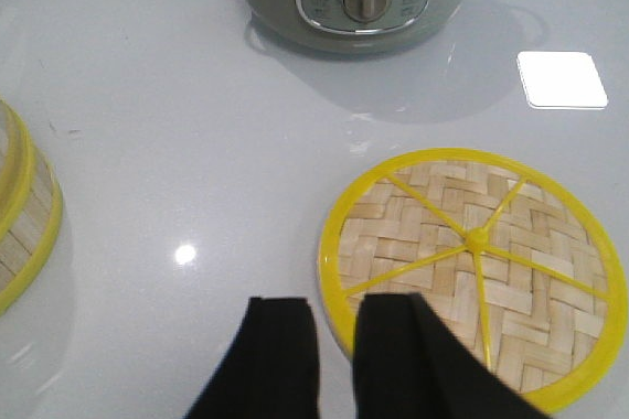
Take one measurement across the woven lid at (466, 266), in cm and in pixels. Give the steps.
Physical span ~ 21.7 cm
Endpoints: (325, 225), (626, 314)
Span in the image = sqrt((626 - 325)**2 + (314 - 225)**2) = 314 px
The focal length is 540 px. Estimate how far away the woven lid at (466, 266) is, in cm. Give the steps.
Depth = focal length * physical span / span in the image = 540 * 21.7 / 314 = 37.3 cm
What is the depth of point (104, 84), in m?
0.531
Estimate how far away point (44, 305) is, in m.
0.393
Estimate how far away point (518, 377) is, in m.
0.343
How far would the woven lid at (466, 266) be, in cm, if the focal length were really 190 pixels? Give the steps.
Depth = focal length * physical span / span in the image = 190 * 21.7 / 314 = 13.1 cm
